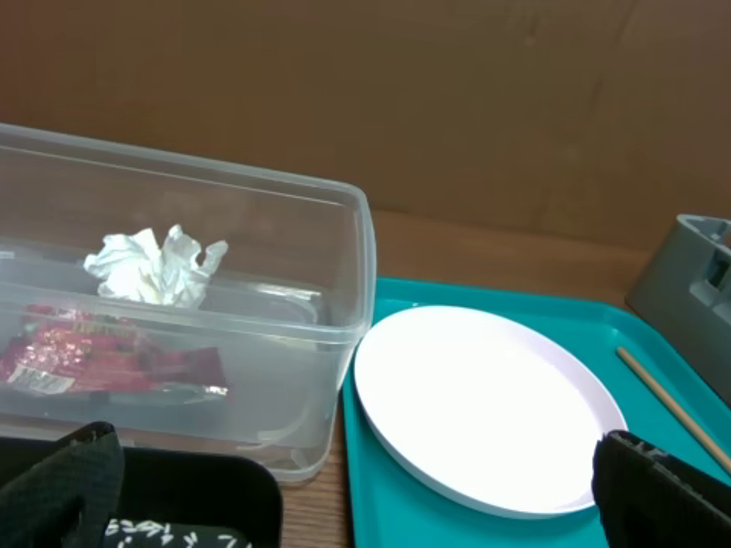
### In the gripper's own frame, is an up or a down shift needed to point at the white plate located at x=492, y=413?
Down

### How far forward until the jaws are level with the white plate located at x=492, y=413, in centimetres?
19.2 centimetres

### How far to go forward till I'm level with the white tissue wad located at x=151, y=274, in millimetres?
224 millimetres

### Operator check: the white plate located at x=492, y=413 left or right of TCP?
Right

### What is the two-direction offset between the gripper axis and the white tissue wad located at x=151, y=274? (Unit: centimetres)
Left: 13.9 centimetres; down: 7.1 centimetres

